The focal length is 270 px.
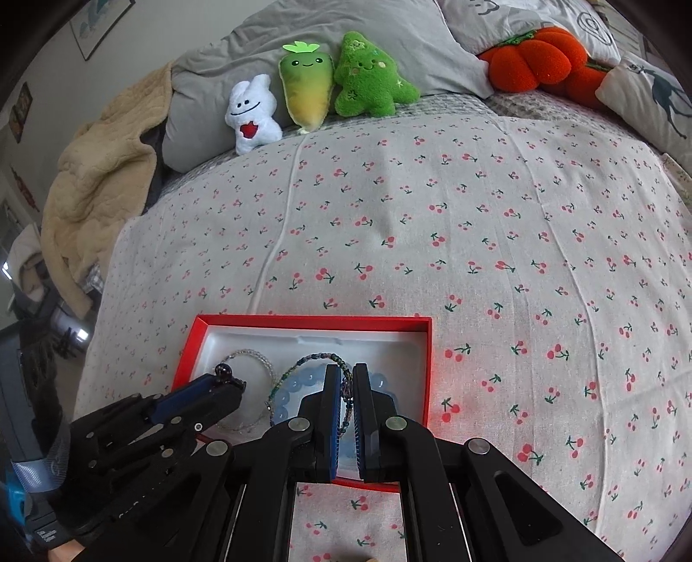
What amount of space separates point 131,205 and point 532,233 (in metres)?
0.910

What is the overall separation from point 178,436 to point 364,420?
98 mm

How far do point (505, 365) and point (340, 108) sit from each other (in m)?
0.506

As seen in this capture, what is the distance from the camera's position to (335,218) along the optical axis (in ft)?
0.913

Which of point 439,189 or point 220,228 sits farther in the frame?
point 220,228

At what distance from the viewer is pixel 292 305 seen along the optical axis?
9.16 inches

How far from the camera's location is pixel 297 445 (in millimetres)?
71

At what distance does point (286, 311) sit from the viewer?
23.2cm

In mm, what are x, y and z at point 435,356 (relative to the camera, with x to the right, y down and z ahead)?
(63, 37, 181)

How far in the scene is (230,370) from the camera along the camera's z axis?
0.557 ft

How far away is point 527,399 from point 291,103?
0.574 meters

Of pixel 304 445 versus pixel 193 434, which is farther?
pixel 193 434

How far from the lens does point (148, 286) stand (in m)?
0.356

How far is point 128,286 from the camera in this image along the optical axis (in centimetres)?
41.1

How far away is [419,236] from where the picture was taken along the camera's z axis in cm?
23.8

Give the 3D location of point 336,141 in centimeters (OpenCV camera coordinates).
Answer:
(-1.5, -22.3, 31.8)

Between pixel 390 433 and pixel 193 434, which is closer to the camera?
pixel 390 433
